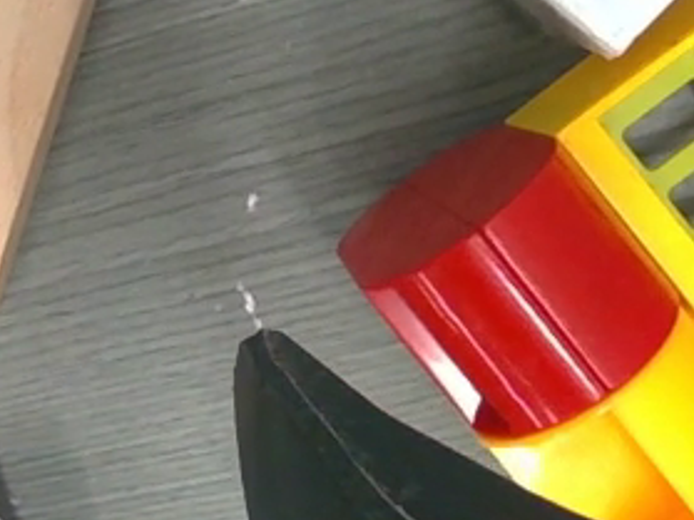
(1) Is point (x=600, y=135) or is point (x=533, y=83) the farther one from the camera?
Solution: point (x=533, y=83)
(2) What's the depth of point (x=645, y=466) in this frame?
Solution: 17.7 centimeters
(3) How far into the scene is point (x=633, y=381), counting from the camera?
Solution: 17.1 centimeters
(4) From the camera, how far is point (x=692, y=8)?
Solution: 18.7 centimeters
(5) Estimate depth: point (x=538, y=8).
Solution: 19.2 centimeters
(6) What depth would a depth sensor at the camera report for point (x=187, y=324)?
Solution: 23.3 centimeters
